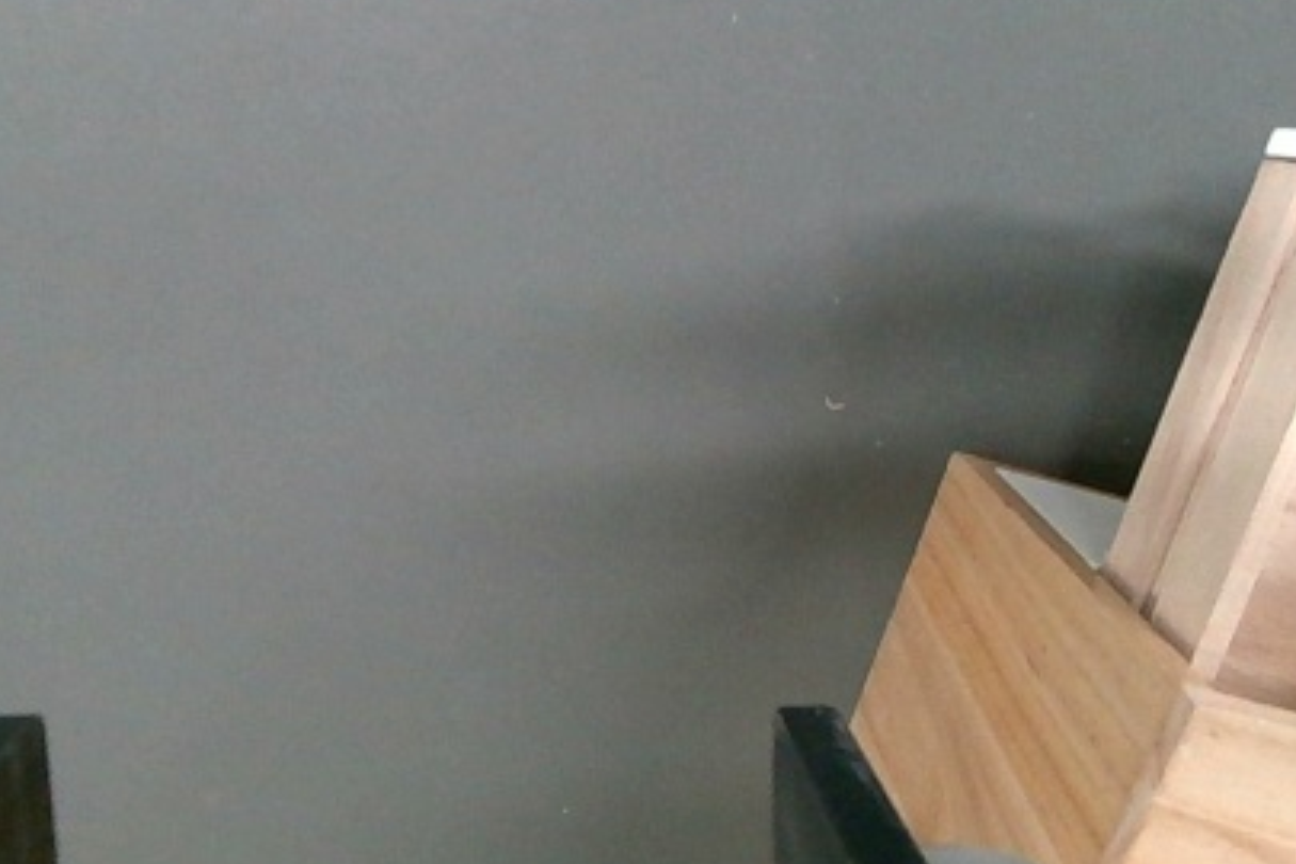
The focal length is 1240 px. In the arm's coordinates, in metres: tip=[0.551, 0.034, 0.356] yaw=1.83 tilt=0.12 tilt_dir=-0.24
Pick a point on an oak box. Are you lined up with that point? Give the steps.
Oak box: pixel (1016, 699)
Going straight down, the gripper lands at: (522, 301)
Error right in the image ~ 0.170 m
Error up in the image ~ -0.116 m
Image right, in the arm's axes = (cos(yaw), sin(yaw)) = (cos(1.83), sin(1.83)) = (-0.256, 0.967)
Image up, in the arm's axes = (-sin(yaw), cos(yaw)) = (-0.967, -0.256)
Move = error right * image right + error up * image up = 0.170 * (-0.256, 0.967) + (-0.116) * (-0.967, -0.256) = (0.069, 0.194) m
Target = tip + move = (0.551, 0.034) + (0.069, 0.194) = (0.620, 0.228) m
Distance to move = sqrt(0.069**2 + 0.194**2) = 0.206 m
Lined up (within 0.02 m)? 0.206 >= 0.02, so no
